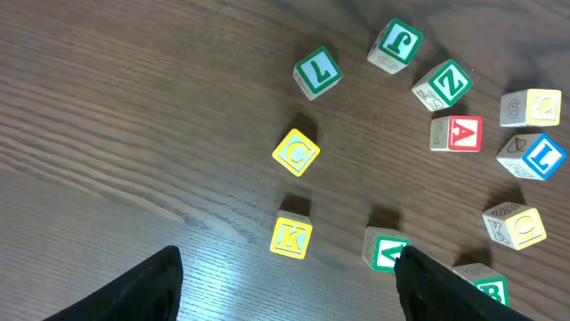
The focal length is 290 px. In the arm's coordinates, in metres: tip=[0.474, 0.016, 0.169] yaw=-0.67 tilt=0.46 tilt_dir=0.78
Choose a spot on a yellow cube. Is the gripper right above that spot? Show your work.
Yellow cube: at (296, 152)
Spot straight below the gripper: (275, 196)
Offset right in the picture: about 0.016 m
Offset up in the picture: about 0.041 m
Picture right, in the arm's axes = (cos(yaw), sin(yaw)) = (cos(-0.67), sin(-0.67)) = (0.784, -0.621)
Picture up, in the arm's axes = (-sin(yaw), cos(yaw)) = (0.621, 0.784)
Move = offset right * picture right + offset up * picture up = 0.016 * (0.784, -0.621) + 0.041 * (0.621, 0.784) = (0.038, 0.022) m
Target = tip + move = (0.474, 0.016) + (0.038, 0.022) = (0.512, 0.038) m
Distance to move = sqrt(0.038^2 + 0.022^2) = 0.044 m
Lined up (within 0.02 m)? 0.044 >= 0.02, so no
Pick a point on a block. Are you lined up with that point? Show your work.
Block: at (531, 155)
Spot straight below the gripper: (275, 196)
Offset right in the picture: about 0.220 m
Offset up in the picture: about 0.041 m
Picture right, in the arm's axes = (cos(yaw), sin(yaw)) = (cos(-0.67), sin(-0.67)) = (0.784, -0.621)
Picture up, in the arm's axes = (-sin(yaw), cos(yaw)) = (0.621, 0.784)
Move = offset right * picture right + offset up * picture up = 0.220 * (0.784, -0.621) + 0.041 * (0.621, 0.784) = (0.198, -0.104) m
Target = tip + move = (0.474, 0.016) + (0.198, -0.104) = (0.672, -0.088) m
Distance to move = sqrt(0.198^2 + (-0.104)^2) = 0.224 m
Lined up (within 0.02 m)? 0.224 >= 0.02, so no
